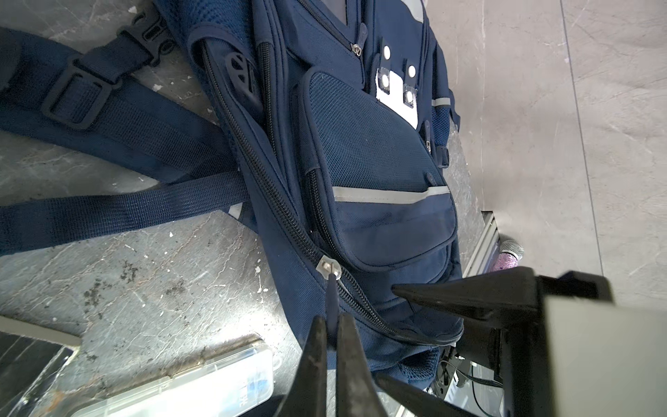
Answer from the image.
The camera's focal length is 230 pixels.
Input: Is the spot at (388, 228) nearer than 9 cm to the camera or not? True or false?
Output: false
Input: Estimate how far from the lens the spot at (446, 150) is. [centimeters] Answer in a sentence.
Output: Along the camera's viewing axis, the spot at (446, 150) is 45.2 cm out.
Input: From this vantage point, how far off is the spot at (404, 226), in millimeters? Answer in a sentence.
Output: The z-distance from the camera to the spot at (404, 226) is 216 mm.
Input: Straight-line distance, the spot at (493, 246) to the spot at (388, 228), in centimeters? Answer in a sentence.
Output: The spot at (493, 246) and the spot at (388, 228) sit about 54.1 cm from each other.
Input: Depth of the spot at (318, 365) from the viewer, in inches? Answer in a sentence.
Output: Relative to the camera, the spot at (318, 365) sits at a depth of 2.9 in.
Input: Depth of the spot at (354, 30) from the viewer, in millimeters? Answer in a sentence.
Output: The z-distance from the camera to the spot at (354, 30) is 273 mm.
